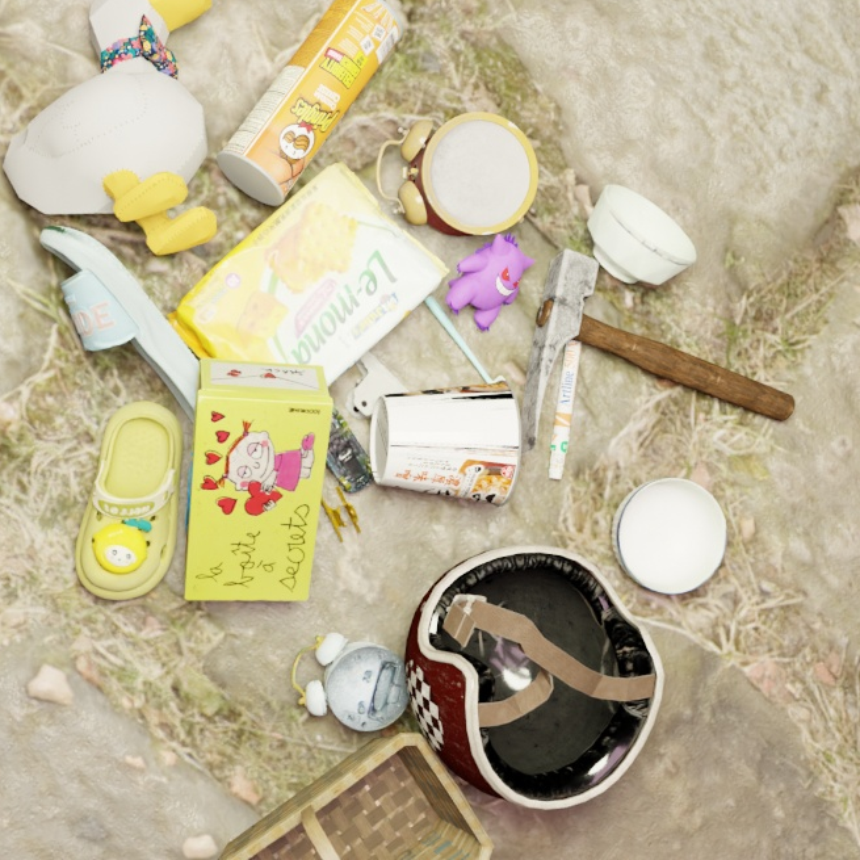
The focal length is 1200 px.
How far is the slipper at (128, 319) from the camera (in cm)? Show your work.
Edge pixels: (44, 228), (190, 419)
Real span across the view ≈ 22.5 cm
Span in pixels = √((190 - 44)² + (419 - 228)²) = 240 px
Depth = focal length · real span / span in pixels = 1200 · 22.5 / 240 = 112.5 cm
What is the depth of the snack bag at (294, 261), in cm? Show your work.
Edge pixels: (196, 355), (372, 193)
Real span across the view ≈ 23.1 cm
Span in pixels = √((372 - 196)² + (355 - 193)²) = 239 px
Depth = focal length · real span / span in pixels = 1200 · 23.1 / 239 = 116.0 cm
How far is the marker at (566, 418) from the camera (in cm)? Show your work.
Edge pixels: (573, 341), (555, 480)
Real span across the view ≈ 14.5 cm
Span in pixels = √((573 - 555)² + (480 - 341)²) = 140 px
Depth = focal length · real span / span in pixels = 1200 · 14.5 / 140 = 124.3 cm
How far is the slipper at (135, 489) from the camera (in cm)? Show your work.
Edge pixels: (158, 404), (111, 599)
Real span across the view ≈ 18.9 cm
Span in pixels = √((158 - 111)² + (599 - 404)²) = 201 px
Depth = focal length · real span / span in pixels = 1200 · 18.9 / 201 = 112.8 cm
